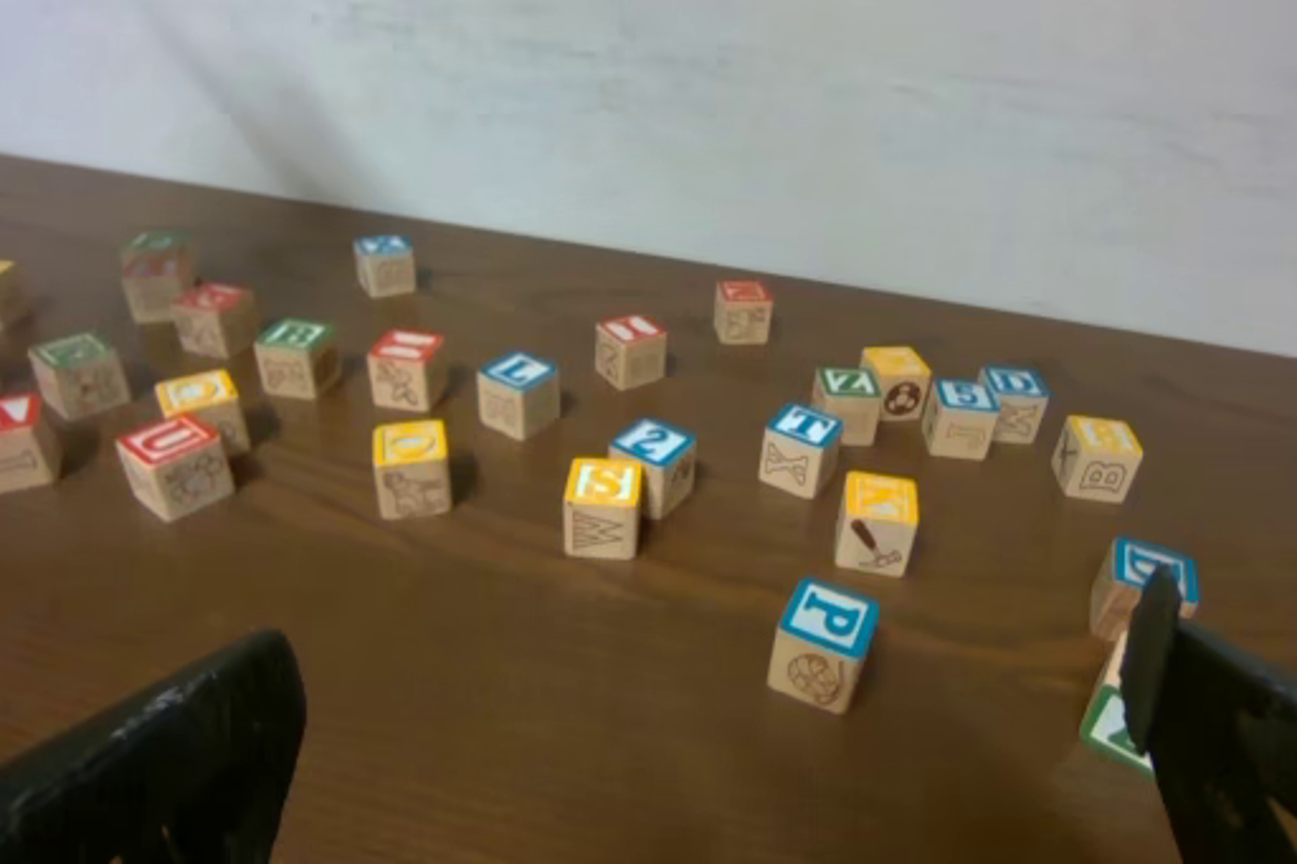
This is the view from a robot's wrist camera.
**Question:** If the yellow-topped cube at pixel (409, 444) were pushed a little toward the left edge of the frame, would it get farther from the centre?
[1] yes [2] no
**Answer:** [1]

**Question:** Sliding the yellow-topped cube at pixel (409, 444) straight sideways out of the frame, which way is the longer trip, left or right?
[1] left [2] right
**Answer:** [2]

